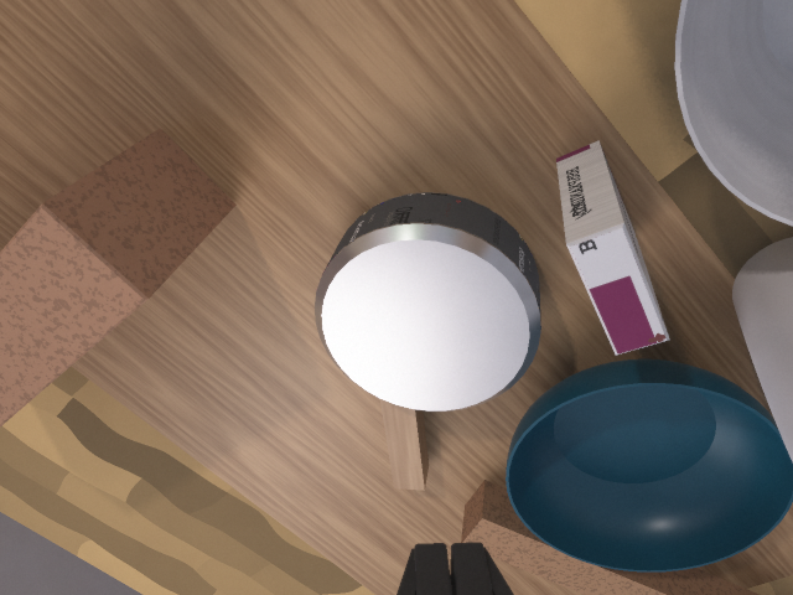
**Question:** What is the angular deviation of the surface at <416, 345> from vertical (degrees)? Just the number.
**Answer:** 90

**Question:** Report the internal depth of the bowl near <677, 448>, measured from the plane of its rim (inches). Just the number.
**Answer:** 1.3

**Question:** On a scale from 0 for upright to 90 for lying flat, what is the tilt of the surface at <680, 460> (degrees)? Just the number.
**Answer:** 90

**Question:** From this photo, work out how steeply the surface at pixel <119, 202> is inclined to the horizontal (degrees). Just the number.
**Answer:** 90

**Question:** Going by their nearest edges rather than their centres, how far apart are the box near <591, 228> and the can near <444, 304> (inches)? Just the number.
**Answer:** 0.8

